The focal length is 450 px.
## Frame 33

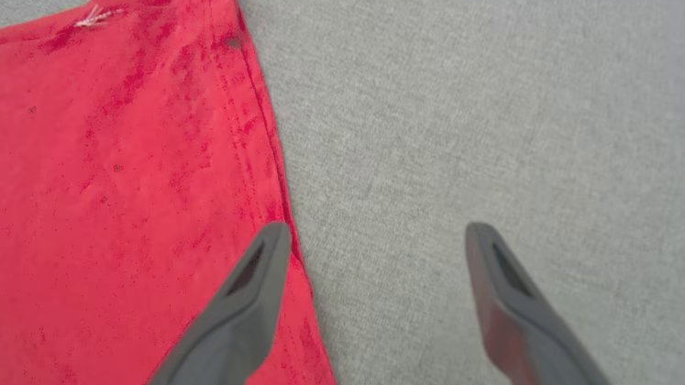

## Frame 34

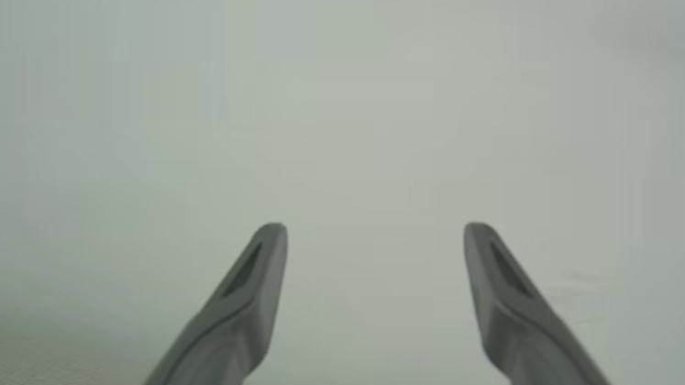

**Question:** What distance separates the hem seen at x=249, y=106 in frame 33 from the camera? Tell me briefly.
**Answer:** Looks like 234 millimeters.

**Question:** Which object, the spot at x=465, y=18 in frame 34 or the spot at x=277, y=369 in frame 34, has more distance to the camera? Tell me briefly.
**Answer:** The spot at x=277, y=369 in frame 34 is deeper.

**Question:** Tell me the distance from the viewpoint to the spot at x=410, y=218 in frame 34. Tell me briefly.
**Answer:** 569 millimeters, roughly.

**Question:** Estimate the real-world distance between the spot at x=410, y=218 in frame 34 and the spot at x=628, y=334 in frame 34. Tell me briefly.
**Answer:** They're about 326 millimeters apart.

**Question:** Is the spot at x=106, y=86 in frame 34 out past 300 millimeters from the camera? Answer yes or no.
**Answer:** Yes

